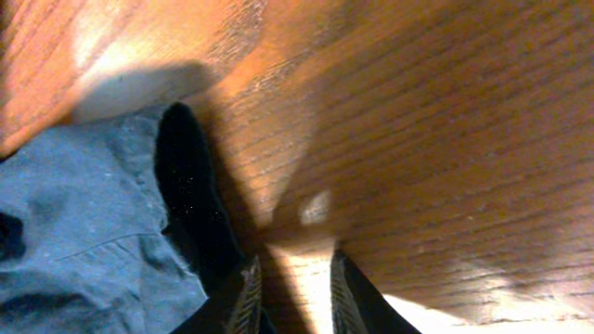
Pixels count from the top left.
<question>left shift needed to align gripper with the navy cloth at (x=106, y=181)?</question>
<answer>yes</answer>
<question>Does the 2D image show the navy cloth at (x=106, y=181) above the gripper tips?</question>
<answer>yes</answer>
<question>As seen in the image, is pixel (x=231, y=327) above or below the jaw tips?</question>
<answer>below</answer>
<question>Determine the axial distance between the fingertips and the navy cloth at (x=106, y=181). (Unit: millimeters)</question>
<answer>about 31 millimeters</answer>
